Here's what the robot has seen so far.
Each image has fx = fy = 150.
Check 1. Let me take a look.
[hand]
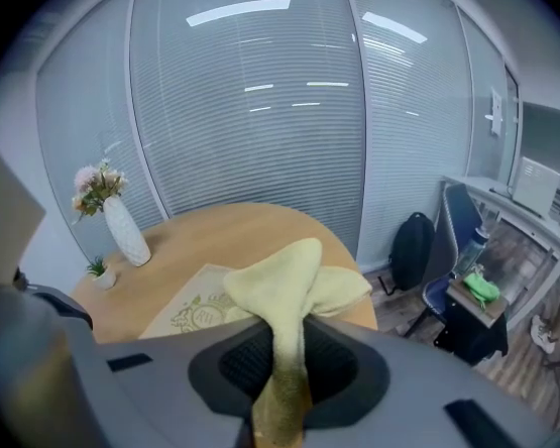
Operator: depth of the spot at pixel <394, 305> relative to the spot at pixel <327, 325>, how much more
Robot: 0.697 m
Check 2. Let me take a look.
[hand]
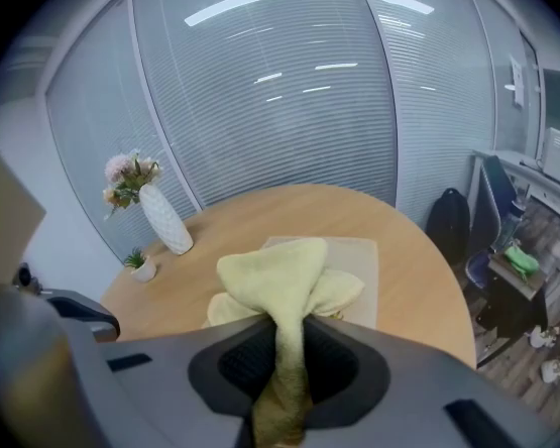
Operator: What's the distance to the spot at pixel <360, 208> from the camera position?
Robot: 0.313 m
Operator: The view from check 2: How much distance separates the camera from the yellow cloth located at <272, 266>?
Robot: 0.116 m
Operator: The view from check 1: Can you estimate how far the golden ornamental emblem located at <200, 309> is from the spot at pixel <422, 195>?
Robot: 1.317 m
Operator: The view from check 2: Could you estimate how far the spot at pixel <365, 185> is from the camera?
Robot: 0.726 m
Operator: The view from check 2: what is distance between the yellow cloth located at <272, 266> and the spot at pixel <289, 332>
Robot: 0.050 m
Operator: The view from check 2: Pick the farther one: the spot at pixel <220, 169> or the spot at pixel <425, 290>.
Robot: the spot at pixel <220, 169>
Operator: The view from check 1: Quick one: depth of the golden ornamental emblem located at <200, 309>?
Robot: 0.158 m
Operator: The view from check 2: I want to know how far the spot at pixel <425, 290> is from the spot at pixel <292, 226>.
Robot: 0.259 m
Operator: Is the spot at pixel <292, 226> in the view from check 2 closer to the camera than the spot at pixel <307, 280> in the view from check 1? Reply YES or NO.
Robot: NO
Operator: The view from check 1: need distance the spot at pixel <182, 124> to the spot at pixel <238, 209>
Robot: 0.478 m
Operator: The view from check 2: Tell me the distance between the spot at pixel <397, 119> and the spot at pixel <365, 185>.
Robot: 0.383 m
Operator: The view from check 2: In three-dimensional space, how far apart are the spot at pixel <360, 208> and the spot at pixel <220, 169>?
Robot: 0.646 m
